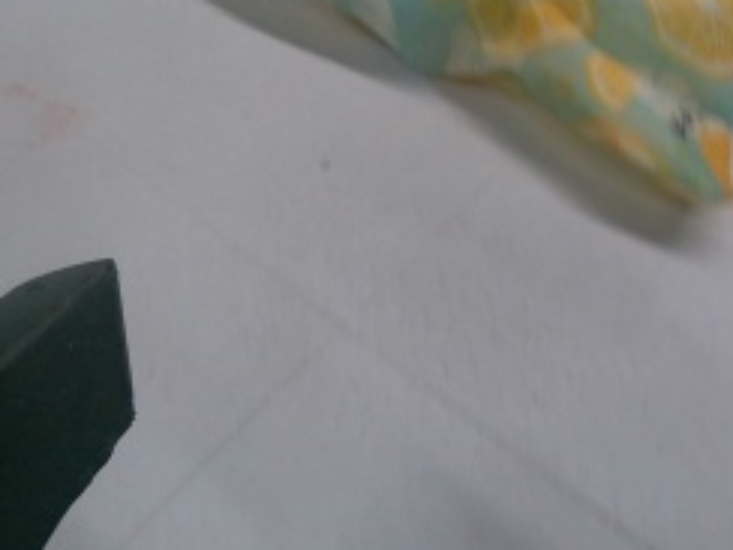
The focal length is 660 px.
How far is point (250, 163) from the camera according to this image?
0.234 m

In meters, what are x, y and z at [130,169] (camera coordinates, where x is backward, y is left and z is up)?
(-0.238, 0.085, 0.038)

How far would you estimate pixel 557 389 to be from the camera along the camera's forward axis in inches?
6.79

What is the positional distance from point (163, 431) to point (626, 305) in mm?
133

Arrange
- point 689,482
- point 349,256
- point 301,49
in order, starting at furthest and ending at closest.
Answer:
point 301,49, point 349,256, point 689,482

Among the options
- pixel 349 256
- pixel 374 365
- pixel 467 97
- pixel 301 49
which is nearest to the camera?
pixel 374 365

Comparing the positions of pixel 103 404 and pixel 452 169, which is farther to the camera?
pixel 452 169

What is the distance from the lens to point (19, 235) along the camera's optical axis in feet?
0.735

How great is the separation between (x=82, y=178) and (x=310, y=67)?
0.099 meters

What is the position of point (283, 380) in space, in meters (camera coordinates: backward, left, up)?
(-0.182, 0.022, -0.029)

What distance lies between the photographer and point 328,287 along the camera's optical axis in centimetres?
19.9

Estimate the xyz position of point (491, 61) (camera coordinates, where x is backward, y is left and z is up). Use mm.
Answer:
(-228, -45, 76)

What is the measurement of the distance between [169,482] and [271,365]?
39 millimetres

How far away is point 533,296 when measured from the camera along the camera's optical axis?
0.190 metres

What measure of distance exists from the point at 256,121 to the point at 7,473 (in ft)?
0.651

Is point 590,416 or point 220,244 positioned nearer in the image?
point 590,416

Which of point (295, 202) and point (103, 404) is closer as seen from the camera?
point (103, 404)

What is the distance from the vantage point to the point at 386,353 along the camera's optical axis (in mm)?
184

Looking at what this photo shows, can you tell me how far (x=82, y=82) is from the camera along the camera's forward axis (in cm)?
27.4

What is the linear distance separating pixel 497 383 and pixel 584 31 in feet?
0.410

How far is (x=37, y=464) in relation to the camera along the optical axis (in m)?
0.070

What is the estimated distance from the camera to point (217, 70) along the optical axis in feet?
0.886

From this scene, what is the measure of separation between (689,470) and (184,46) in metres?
0.249
